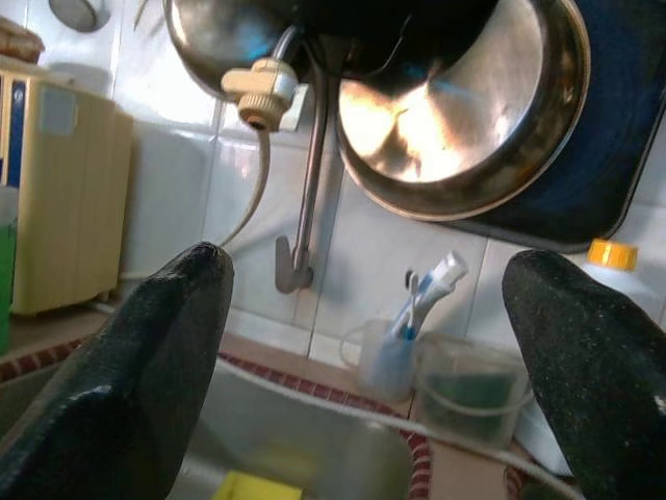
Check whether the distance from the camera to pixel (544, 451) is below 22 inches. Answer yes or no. Yes.
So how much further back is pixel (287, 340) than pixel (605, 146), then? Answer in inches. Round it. Roughly 7 inches.
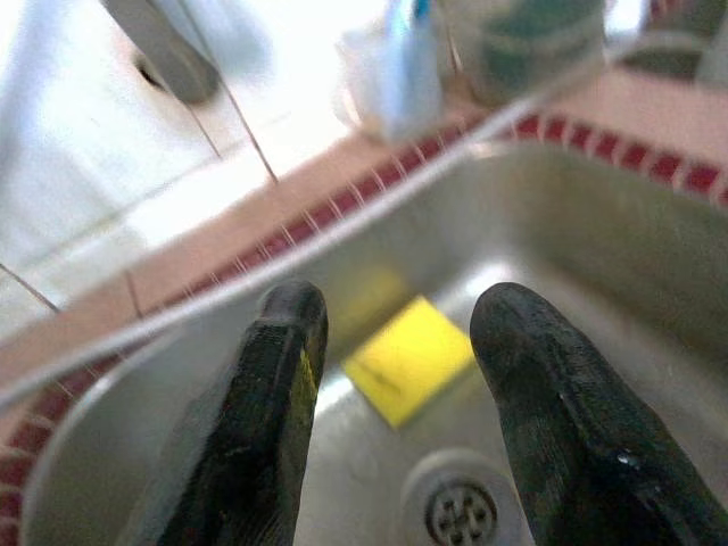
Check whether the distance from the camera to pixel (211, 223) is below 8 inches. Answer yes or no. No.
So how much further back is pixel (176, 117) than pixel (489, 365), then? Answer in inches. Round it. Roughly 9 inches.
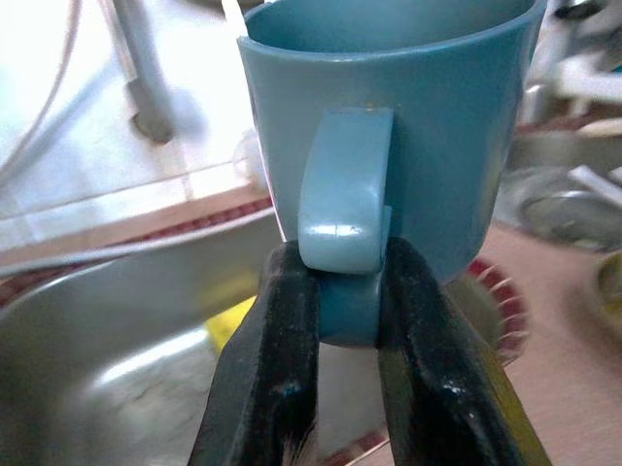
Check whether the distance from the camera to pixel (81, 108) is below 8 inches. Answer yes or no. No.
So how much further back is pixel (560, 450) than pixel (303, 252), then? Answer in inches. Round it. Roughly 5 inches.
